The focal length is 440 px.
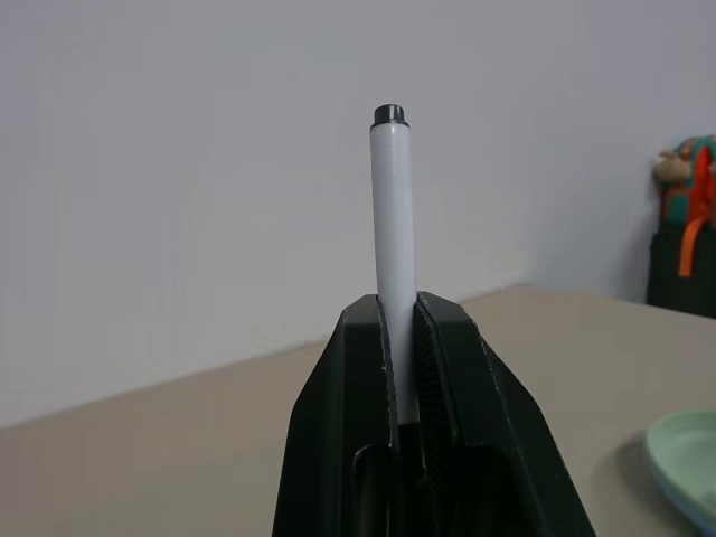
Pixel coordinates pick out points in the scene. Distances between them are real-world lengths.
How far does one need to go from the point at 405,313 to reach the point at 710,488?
0.37m

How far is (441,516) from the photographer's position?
0.06m

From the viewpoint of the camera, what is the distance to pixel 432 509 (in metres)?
0.07

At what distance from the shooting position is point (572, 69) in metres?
0.86

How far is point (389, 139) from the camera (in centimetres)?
9.0

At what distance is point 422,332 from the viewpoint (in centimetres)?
8.0

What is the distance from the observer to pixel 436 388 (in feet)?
0.22

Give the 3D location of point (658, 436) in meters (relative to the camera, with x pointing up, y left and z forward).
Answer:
(-0.138, -0.251, 0.363)

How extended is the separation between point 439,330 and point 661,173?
131.2 cm

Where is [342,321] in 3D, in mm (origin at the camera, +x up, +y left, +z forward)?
(-9, 3, 77)

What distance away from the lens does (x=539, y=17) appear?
2.605 ft

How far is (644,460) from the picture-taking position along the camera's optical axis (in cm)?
35.6

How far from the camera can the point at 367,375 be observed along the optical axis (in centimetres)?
6.5

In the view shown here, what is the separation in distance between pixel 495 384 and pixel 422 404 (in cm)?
1.5

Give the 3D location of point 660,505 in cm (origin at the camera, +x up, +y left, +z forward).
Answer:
(-16.6, -21.5, 30.9)
